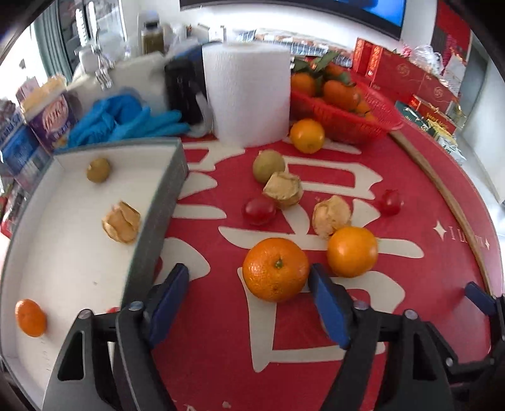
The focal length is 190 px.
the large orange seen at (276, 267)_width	3.6 cm.
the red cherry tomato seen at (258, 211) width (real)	2.4 cm.
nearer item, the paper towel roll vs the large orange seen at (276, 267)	The large orange.
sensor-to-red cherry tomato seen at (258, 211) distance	13.0 cm.
